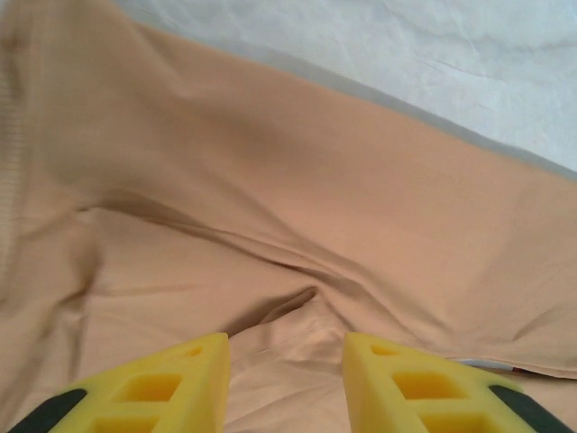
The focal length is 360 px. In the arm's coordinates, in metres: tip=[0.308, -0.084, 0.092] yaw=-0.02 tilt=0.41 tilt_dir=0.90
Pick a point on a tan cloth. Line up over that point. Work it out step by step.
Tan cloth: at (193, 191)
Going straight down, the gripper lands at: (243, 273)
Offset right in the image ≈ -0.022 m
Offset up in the image ≈ 0.038 m
Image right, in the arm's axes = (cos(yaw), sin(yaw)) = (cos(-0.02), sin(-0.02)) = (1.000, -0.020)
Image up, in the arm's axes = (-sin(yaw), cos(yaw)) = (0.020, 1.000)
Move = offset right × image right + offset up × image up = -0.022 × (1.000, -0.020) + 0.038 × (0.020, 1.000) = (-0.021, 0.038) m
New position = tip + move = (0.308, -0.084) + (-0.021, 0.038) = (0.287, -0.046) m
Length of the move = √((-0.021)² + 0.038²) = 0.043 m
Lined up to begin with (within 0.02 m)? 0.043 ≥ 0.02, so no
